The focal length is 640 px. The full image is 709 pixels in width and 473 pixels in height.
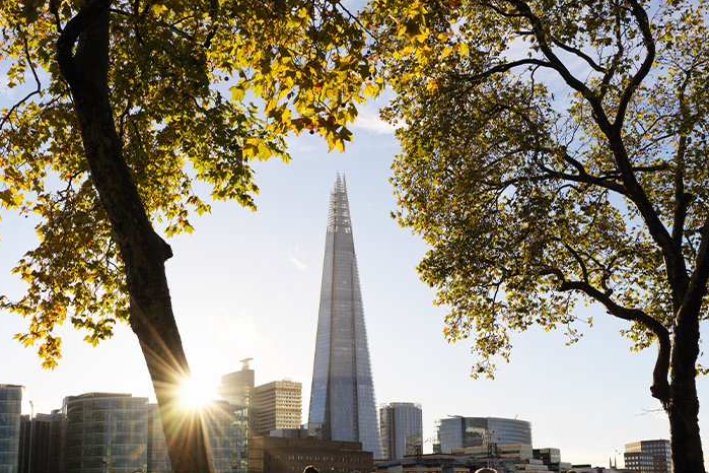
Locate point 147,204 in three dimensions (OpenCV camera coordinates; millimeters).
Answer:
(-4450, -688, 13700)

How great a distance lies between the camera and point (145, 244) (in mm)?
6738

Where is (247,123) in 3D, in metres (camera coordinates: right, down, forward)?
(-2.09, -2.22, 12.53)

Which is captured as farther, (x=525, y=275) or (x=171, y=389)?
(x=525, y=275)

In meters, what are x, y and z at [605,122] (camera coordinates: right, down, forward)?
(5.05, -2.30, 12.89)

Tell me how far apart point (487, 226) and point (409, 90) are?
363 cm

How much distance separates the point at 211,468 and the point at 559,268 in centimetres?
1108

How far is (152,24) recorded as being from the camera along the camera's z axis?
9.48 meters

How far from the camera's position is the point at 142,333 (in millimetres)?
6519

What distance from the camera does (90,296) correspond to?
12335 millimetres

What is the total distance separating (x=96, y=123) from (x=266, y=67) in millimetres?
1988

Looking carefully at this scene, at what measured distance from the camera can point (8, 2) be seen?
1176 centimetres

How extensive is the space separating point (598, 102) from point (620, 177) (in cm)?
183

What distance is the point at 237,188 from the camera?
1253cm

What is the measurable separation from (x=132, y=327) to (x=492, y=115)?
979 cm

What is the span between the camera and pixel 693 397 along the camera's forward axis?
11.2 metres

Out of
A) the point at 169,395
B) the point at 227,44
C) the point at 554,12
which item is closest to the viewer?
the point at 169,395

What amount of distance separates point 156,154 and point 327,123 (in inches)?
288

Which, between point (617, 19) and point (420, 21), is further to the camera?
point (617, 19)

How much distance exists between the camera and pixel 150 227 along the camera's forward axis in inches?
272

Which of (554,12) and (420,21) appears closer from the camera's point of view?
(420,21)

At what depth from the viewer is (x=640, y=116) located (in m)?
14.7

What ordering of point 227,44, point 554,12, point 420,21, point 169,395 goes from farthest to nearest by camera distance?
1. point 554,12
2. point 227,44
3. point 420,21
4. point 169,395
